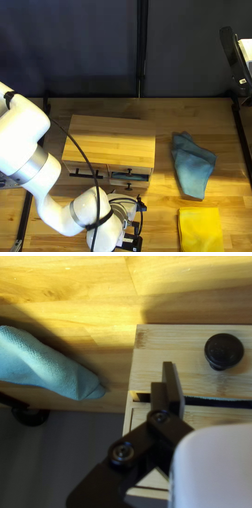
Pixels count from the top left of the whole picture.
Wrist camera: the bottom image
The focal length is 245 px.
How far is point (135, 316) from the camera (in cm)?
24.9
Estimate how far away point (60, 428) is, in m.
0.728
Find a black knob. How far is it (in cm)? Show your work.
Position in the image: (223, 351)
Endpoints: (205, 357), (242, 344)
Size in the image = √((242 − 205)² + (357 − 344)²) = 39 px
Physical size ≈ 3.1 cm
Distance = focal length × physical size ÷ size in the image = 245 × 3.1 ÷ 39 = 19.5 cm
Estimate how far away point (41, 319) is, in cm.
27.1
